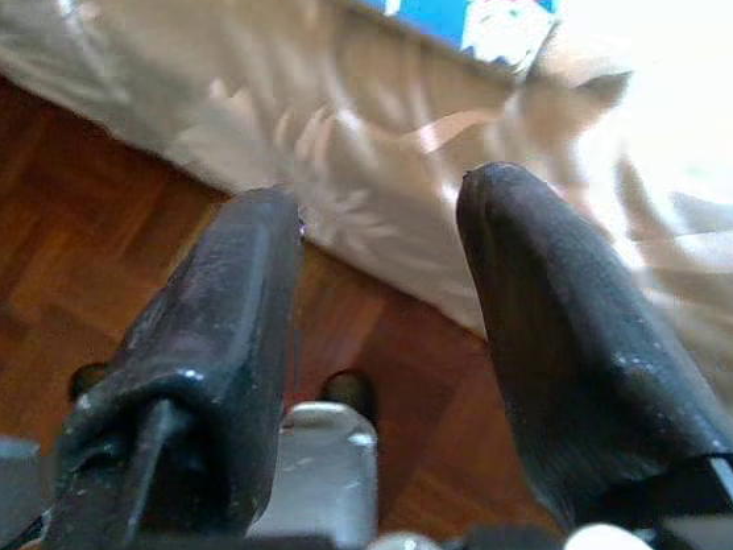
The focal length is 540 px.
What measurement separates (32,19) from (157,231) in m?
0.409

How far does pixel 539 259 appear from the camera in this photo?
0.222ft

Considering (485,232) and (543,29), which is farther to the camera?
(543,29)

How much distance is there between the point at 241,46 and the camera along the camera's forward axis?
0.266 meters

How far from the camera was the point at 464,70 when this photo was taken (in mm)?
237

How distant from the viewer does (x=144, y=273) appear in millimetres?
694

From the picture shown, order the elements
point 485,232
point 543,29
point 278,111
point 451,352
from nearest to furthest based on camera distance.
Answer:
point 485,232, point 543,29, point 278,111, point 451,352

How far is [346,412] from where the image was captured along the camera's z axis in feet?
1.077

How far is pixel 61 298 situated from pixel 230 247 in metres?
0.744

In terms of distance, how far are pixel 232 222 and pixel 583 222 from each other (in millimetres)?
49

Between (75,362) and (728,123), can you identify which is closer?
(728,123)

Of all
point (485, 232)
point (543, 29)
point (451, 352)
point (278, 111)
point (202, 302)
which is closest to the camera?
point (202, 302)

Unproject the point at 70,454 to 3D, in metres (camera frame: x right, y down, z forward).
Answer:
(-0.035, 0.021, 0.063)

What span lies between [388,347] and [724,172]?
18.61 inches

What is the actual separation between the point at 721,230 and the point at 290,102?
0.702 feet

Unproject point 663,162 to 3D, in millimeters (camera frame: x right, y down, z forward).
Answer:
(134, -51, 233)

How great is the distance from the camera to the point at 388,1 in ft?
0.755

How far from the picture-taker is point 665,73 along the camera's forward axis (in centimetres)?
23.2

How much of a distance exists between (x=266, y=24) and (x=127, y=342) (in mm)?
235

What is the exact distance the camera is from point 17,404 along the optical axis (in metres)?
0.696

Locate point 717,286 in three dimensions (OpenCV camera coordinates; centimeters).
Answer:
(16.2, 0.5, 23.9)

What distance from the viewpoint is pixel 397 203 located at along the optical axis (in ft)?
0.941

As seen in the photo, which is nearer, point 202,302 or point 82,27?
point 202,302
